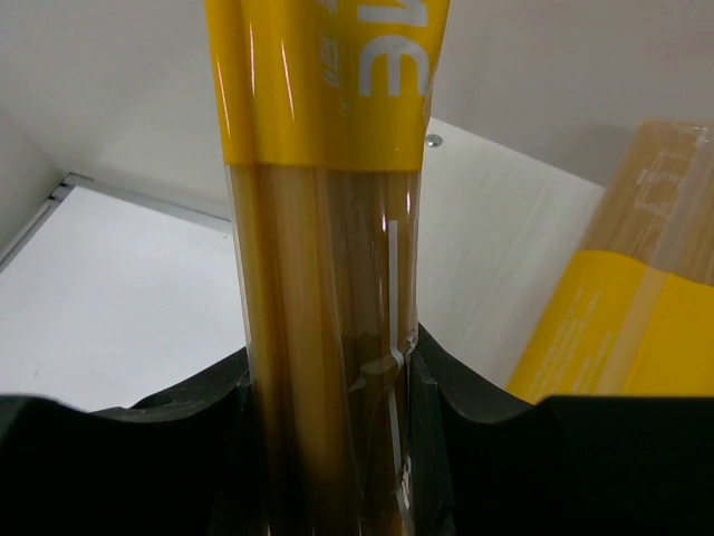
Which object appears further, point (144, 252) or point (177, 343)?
point (144, 252)

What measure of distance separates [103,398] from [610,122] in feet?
2.089

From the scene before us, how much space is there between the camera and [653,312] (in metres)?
0.200

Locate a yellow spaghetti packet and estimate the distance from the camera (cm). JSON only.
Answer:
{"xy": [329, 225], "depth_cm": 7.8}

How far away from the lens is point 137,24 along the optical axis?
407 mm

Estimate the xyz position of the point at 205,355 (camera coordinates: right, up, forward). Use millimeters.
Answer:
(-217, -122, 586)

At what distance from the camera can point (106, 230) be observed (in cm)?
68.7

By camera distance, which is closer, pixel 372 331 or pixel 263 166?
pixel 263 166

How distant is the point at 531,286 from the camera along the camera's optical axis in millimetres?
249

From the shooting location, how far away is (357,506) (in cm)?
9.4

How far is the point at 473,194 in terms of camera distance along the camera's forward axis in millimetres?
280

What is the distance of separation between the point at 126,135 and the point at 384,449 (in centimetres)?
62.1

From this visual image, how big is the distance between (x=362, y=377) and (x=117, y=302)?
2.097 ft

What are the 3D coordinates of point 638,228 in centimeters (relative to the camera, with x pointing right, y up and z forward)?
(14.2, 1.9, 22.7)

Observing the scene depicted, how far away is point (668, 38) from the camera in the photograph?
0.264 meters

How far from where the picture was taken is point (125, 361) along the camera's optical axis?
22.92 inches

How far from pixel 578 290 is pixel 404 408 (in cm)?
14.8

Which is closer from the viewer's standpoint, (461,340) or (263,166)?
(263,166)
